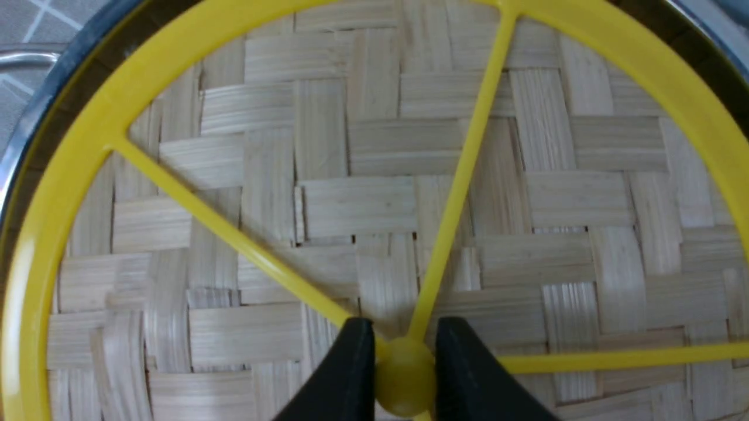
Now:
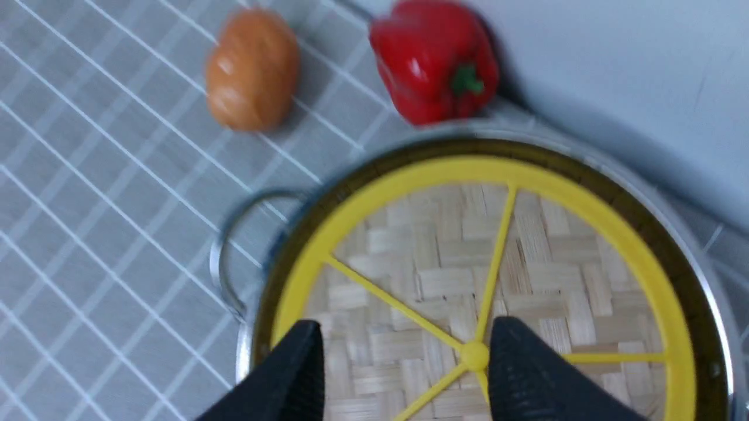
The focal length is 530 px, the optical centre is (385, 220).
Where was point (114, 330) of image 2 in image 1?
out of view
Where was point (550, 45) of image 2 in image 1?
out of view
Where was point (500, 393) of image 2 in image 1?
on the gripper
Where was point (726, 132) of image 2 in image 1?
out of view
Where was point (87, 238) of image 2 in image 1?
out of view
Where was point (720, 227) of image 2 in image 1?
out of view
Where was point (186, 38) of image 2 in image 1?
out of view
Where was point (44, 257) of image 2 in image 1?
out of view
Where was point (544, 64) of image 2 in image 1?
out of view
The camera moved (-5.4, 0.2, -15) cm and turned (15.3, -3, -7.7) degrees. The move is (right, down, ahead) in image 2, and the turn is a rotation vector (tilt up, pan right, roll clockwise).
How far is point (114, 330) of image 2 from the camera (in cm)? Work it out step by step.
Same point in image 1: out of view, so can't triangulate
Depth ~ 46.8 cm
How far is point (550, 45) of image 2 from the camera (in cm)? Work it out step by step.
Same point in image 1: out of view, so can't triangulate
Depth ~ 33.1 cm
